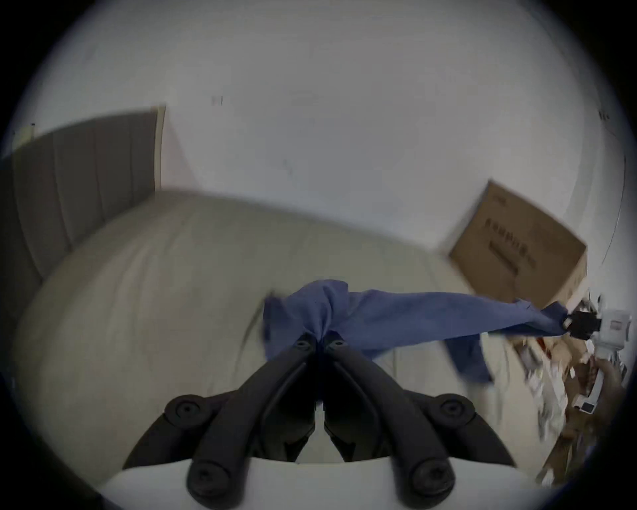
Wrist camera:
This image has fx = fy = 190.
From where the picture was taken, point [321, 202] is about 0.734 m away.
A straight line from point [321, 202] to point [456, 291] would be 0.641 m long.
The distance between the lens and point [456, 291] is 0.594 m.
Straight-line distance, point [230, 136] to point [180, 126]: 0.254 m.
